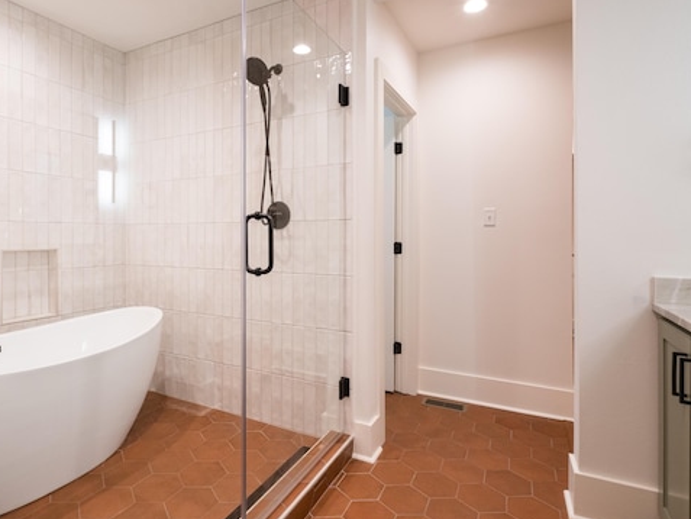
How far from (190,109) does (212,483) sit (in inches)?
69.3

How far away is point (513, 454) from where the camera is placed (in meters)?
2.27

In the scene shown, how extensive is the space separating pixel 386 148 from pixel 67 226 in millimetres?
2165

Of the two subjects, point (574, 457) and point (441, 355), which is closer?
point (574, 457)

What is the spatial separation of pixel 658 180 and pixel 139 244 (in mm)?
2318

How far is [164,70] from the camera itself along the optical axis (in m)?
1.90

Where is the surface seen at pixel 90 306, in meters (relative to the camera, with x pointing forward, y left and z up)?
(1.94, 1.34, -0.25)

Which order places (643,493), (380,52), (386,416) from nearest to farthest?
(643,493) → (380,52) → (386,416)

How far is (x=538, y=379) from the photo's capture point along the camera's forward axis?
2.79 m

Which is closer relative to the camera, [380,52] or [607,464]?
[607,464]

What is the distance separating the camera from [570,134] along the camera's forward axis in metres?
2.64

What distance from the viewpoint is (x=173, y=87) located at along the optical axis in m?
1.92

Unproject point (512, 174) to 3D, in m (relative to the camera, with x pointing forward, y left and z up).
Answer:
(2.78, -1.11, 0.58)

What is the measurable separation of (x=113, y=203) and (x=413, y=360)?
227 centimetres

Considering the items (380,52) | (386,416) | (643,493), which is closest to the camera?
(643,493)

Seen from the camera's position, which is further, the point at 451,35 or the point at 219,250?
the point at 451,35

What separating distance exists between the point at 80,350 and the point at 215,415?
83cm

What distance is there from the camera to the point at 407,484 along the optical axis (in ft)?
6.42

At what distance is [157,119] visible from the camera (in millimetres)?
1923

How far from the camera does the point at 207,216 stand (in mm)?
1959

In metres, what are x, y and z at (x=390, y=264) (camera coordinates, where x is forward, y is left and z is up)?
(3.03, -0.32, -0.03)

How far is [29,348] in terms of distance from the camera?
1.80 metres

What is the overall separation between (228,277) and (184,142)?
0.74 metres
